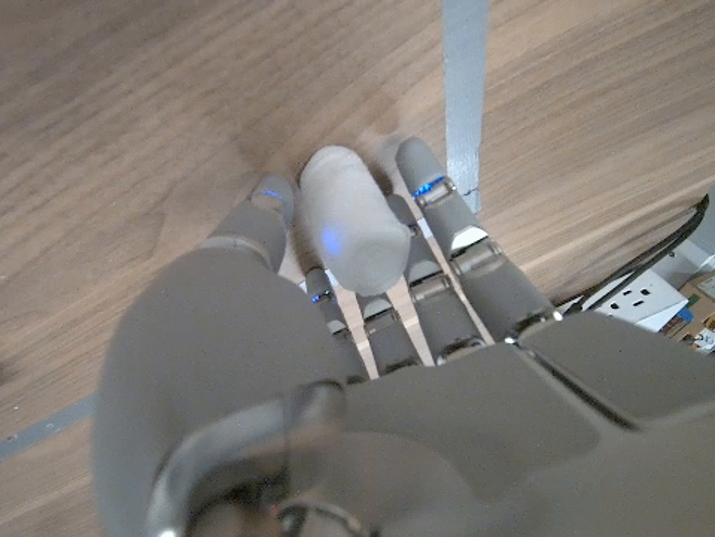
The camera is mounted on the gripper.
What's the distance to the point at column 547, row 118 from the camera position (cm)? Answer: 18.9 cm or so.
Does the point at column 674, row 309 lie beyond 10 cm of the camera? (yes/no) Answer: yes
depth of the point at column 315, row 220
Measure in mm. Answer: It's roughly 131 mm from the lens.
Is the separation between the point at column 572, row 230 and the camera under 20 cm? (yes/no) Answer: no
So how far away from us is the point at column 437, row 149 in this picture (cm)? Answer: Roughly 17.4 cm from the viewpoint.
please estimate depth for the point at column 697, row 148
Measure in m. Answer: 0.264 m.
